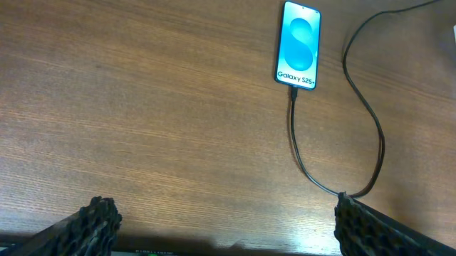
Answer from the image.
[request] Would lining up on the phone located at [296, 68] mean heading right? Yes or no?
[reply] yes
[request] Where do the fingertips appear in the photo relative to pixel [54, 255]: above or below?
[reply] above
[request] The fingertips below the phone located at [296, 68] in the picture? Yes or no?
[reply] yes
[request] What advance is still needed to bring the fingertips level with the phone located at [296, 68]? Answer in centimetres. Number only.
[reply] 32.9
